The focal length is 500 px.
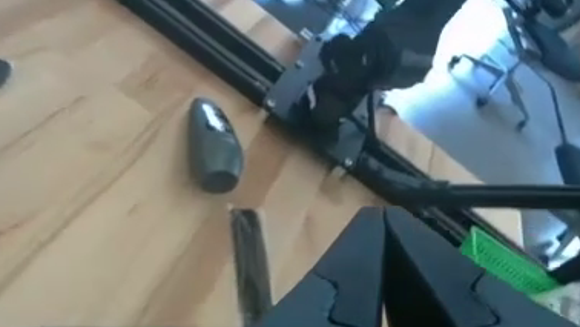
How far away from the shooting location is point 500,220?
0.69 meters

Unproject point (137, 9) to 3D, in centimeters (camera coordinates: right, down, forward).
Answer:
(-16.4, -16.8, 55.4)

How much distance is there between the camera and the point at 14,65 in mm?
432

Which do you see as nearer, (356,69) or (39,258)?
(39,258)

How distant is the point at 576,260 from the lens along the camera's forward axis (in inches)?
22.17

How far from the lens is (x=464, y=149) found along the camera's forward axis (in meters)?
2.66

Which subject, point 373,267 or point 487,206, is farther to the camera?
point 487,206

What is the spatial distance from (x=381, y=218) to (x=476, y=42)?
371.1 cm

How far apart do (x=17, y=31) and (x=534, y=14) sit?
1.67 m

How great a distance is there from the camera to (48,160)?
397mm

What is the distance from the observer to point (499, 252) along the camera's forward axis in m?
0.56

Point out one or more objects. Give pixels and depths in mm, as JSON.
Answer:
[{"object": "pod", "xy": [214, 143], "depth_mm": 446}]

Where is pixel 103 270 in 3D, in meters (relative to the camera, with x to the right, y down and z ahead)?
(-0.129, 0.075, 0.367)

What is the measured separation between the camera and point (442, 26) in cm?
48.4

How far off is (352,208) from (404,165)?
109 millimetres

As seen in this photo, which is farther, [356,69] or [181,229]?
[356,69]

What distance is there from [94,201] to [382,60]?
29.0 cm

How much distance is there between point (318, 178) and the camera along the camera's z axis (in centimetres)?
55.0
